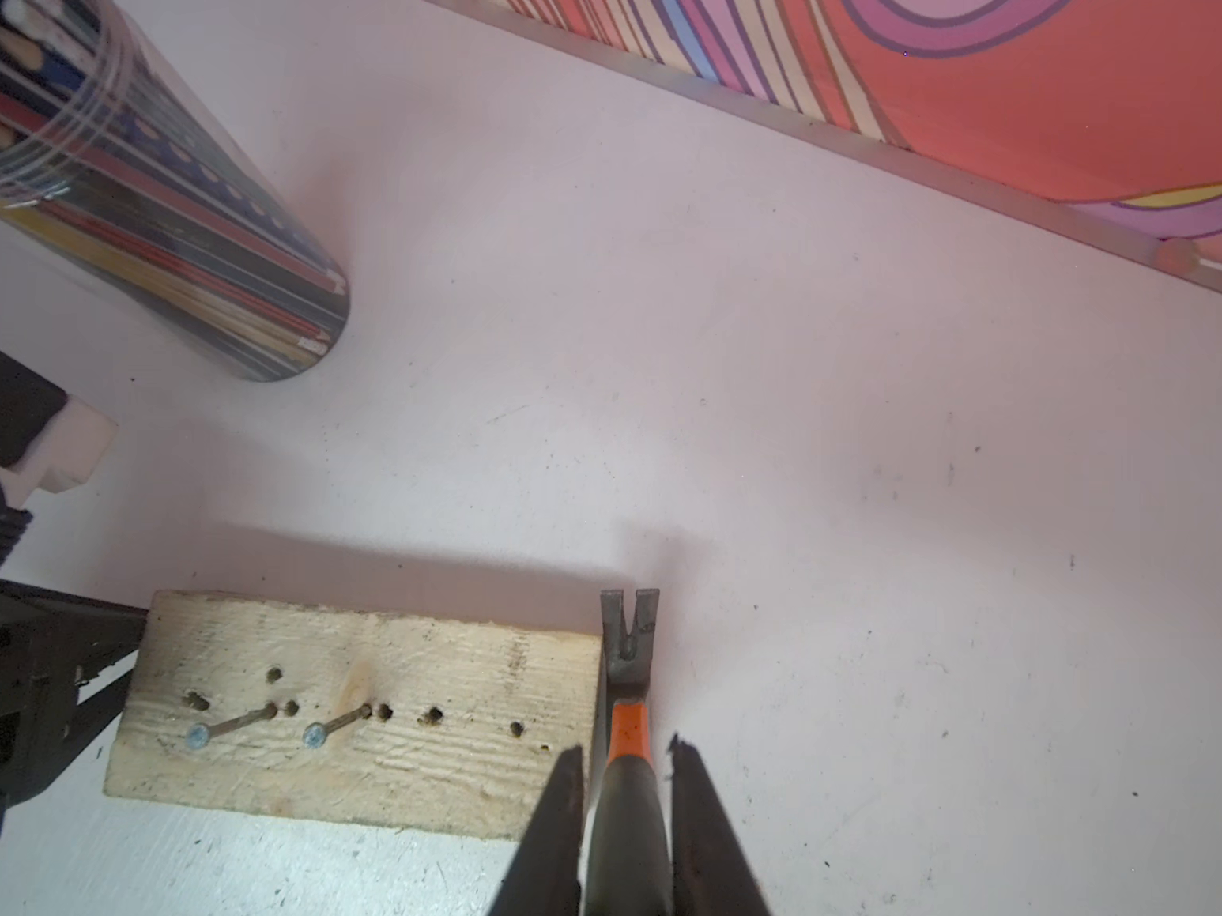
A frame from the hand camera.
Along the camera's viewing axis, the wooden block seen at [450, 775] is 0.221 meters out.
